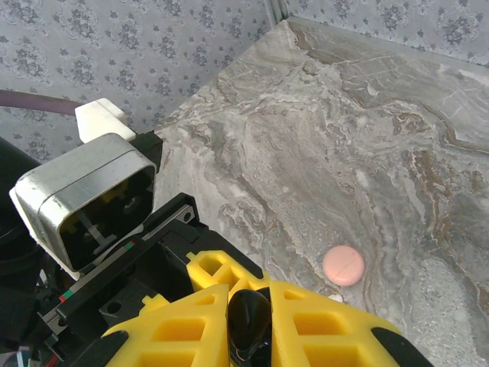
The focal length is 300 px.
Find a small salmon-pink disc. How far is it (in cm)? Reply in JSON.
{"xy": [344, 264], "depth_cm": 36.0}
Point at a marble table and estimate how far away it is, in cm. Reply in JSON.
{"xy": [367, 138], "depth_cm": 47.0}
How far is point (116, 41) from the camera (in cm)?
59.5
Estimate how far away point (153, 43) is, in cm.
64.1
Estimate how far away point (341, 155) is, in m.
0.469
